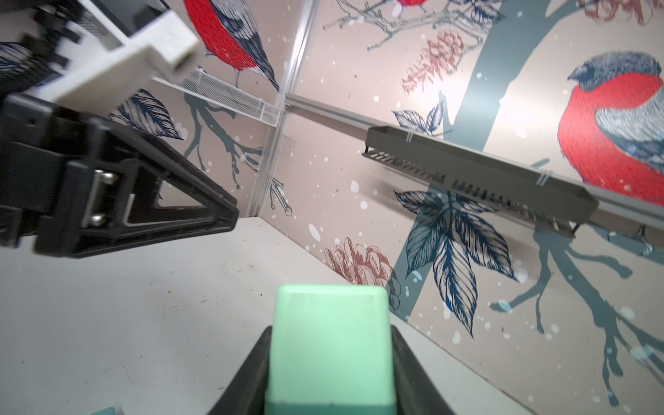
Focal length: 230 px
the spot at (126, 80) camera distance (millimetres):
142
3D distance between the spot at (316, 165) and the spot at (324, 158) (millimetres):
37
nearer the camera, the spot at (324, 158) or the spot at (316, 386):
spot at (316, 386)
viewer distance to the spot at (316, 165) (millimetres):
792
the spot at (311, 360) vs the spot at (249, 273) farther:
spot at (249, 273)
